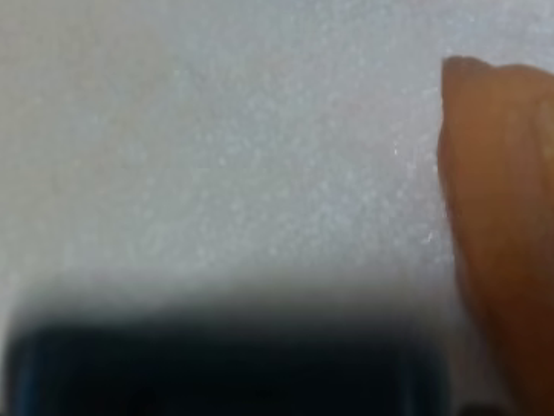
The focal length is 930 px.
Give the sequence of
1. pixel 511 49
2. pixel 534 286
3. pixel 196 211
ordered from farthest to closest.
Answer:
1. pixel 511 49
2. pixel 196 211
3. pixel 534 286

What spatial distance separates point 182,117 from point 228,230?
0.081ft

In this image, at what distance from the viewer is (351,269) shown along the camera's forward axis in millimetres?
180

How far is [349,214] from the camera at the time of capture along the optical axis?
0.184 meters

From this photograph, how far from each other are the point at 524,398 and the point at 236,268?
56 mm

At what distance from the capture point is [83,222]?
6.79 inches

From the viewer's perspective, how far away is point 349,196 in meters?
0.185

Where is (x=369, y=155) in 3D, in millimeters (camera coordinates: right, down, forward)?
(18, -11, 189)

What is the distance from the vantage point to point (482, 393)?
17.8cm

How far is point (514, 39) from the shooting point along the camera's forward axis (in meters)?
0.205

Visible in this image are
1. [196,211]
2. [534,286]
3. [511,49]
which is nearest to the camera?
[534,286]

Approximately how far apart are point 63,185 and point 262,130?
0.041 metres

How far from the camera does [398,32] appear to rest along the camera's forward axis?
0.656ft

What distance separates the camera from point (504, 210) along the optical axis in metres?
0.162

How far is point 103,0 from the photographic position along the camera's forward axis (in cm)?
18.8

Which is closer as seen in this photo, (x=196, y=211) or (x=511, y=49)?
(x=196, y=211)

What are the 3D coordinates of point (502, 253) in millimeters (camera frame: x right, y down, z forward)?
(38, 8, 163)

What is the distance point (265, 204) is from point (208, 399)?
8.8 cm

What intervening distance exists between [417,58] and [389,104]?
13 mm

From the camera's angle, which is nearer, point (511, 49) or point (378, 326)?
point (378, 326)

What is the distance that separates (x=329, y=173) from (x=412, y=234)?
0.020 metres

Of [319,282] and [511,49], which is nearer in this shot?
[319,282]

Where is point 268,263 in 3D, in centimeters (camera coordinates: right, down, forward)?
(-0.2, 1.1, 17.7)
